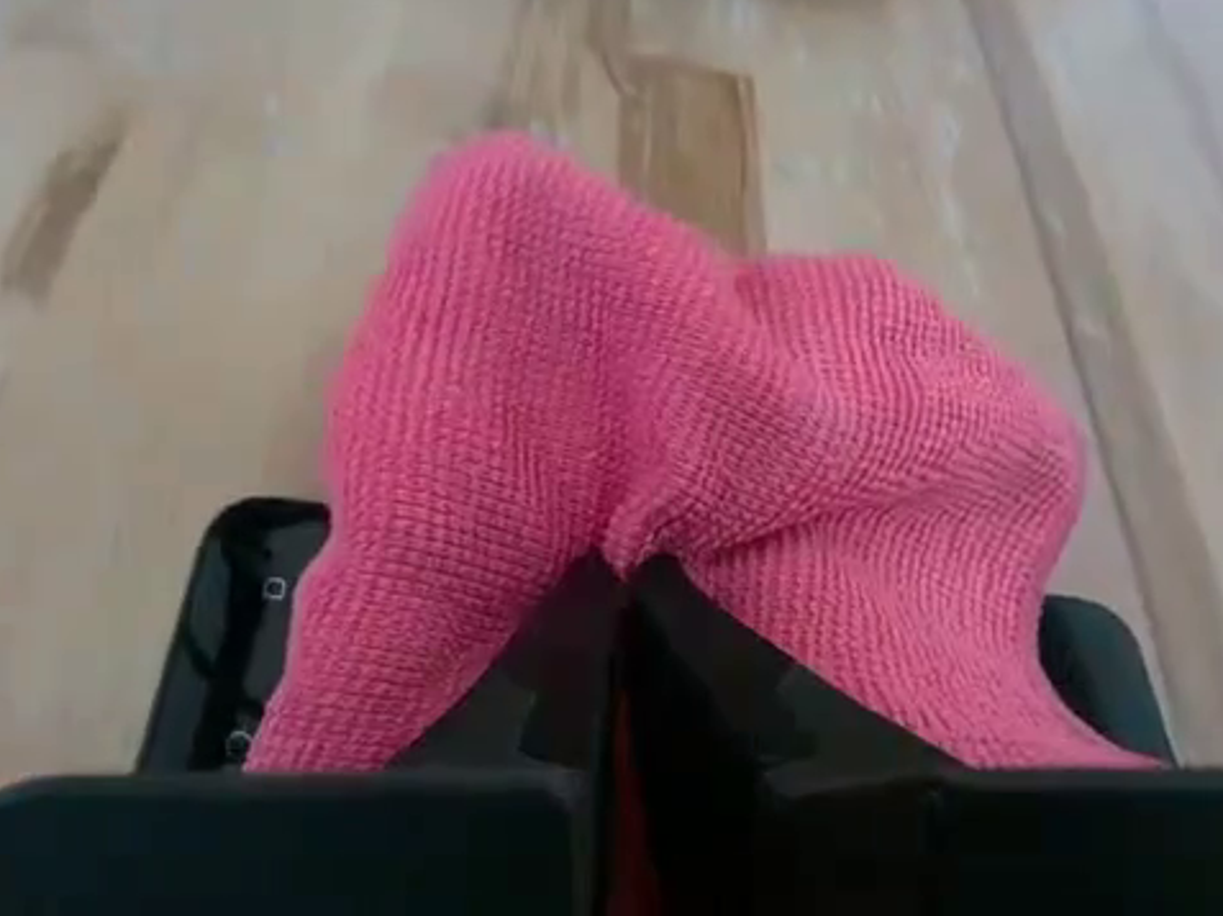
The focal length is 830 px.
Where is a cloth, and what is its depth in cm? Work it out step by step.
Pixel: (611, 547)
Endpoints: (330, 453), (1076, 448)
Size in pixels = sqrt((1076 - 330)^2 + (453 - 448)^2) = 746 px
Real size ≈ 10.2 cm
Depth = focal length * real size / size in pixels = 830 * 10.2 / 746 = 11.3 cm
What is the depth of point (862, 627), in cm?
10.0
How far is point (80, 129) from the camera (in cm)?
16.5
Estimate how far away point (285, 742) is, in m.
0.094
